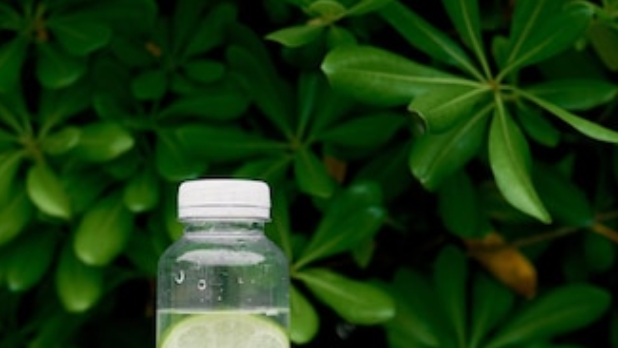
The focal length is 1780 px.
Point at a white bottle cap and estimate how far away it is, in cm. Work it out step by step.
Position in the image: (223, 200)
Endpoints: (177, 200), (270, 200)
Apparent size = 270 − 177 = 93 px
True size ≈ 3.6 cm
Depth = focal length × true size / apparent size = 1780 × 3.6 / 93 = 68.9 cm
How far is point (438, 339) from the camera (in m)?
0.881
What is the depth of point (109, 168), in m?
0.857
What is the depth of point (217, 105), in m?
0.860
